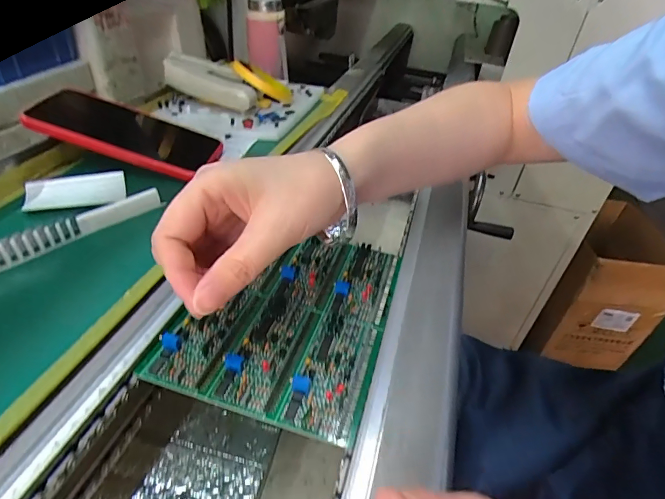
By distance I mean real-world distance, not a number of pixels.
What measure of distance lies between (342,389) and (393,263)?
0.413 feet

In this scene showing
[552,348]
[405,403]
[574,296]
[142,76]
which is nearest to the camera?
[405,403]

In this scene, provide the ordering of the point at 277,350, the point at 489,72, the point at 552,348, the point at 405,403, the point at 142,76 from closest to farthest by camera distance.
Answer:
1. the point at 405,403
2. the point at 277,350
3. the point at 142,76
4. the point at 489,72
5. the point at 552,348

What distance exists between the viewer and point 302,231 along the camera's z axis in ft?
0.696

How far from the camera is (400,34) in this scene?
3.524ft

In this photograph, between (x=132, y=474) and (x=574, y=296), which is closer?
(x=132, y=474)

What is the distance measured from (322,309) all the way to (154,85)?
501 mm

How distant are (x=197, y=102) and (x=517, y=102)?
1.175ft

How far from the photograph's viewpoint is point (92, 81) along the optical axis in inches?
20.48

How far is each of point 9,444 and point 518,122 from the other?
0.383 meters

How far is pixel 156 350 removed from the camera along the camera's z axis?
0.241 metres

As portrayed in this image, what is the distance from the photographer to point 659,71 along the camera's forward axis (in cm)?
23.2

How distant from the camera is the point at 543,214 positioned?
0.902m

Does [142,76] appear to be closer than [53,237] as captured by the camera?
No

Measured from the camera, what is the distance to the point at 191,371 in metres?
0.236

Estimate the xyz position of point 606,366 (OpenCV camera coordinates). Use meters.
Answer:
(0.790, 0.339, 1.194)

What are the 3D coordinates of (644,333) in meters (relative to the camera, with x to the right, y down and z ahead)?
(0.823, 0.222, 1.091)

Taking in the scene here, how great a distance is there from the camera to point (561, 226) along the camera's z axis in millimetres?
909

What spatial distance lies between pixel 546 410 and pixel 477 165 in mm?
233

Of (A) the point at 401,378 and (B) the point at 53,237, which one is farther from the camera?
(B) the point at 53,237

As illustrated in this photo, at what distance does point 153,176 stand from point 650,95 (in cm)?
37.1

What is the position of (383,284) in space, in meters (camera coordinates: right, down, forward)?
(0.038, 0.026, 0.307)

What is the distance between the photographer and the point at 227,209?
8.22 inches
